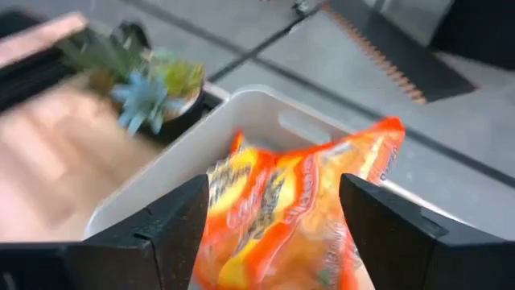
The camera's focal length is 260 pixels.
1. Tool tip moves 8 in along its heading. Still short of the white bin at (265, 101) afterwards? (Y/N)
N.
